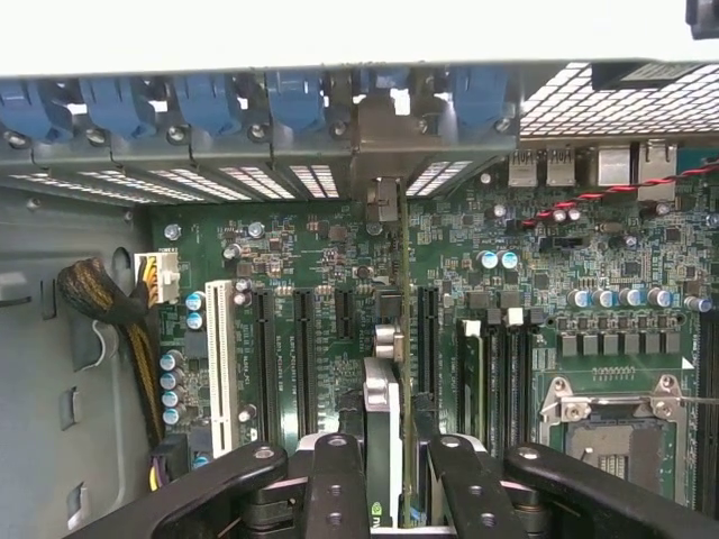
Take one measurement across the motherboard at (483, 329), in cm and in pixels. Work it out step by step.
Physical span: about 27.6 cm
Edge pixels: (160, 312), (702, 341)
Span in pixels = sqrt((702 - 160)^2 + (341 - 312)^2) = 543 px
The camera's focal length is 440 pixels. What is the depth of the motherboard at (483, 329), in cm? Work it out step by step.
Depth = focal length * physical span / span in pixels = 440 * 27.6 / 543 = 22.4 cm
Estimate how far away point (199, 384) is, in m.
0.223
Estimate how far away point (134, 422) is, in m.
0.211
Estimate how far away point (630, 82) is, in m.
0.090
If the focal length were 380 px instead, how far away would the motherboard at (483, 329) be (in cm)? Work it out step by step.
Depth = focal length * physical span / span in pixels = 380 * 27.6 / 543 = 19.3 cm
